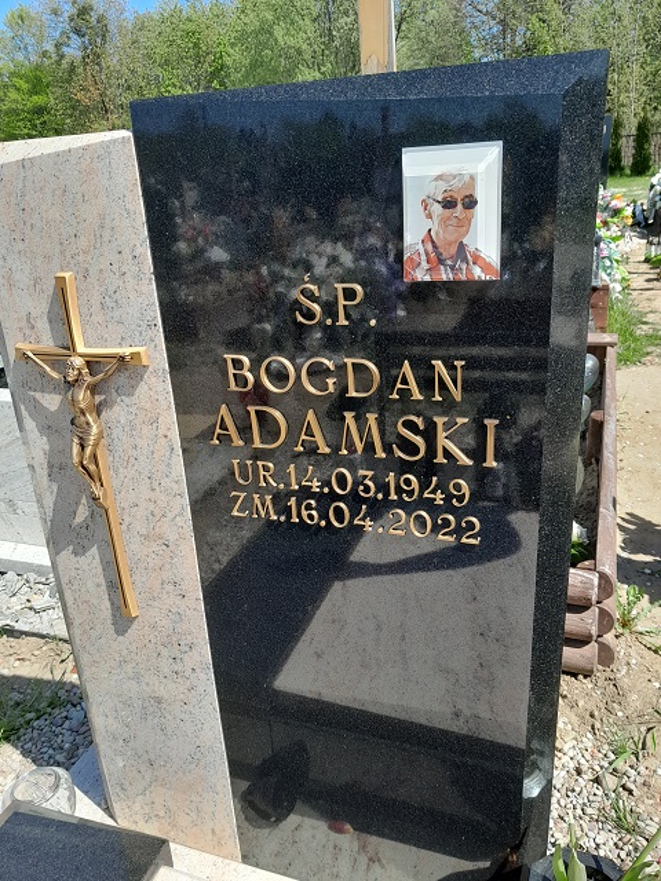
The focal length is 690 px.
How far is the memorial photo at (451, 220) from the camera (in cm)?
62.2
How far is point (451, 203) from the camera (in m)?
0.617
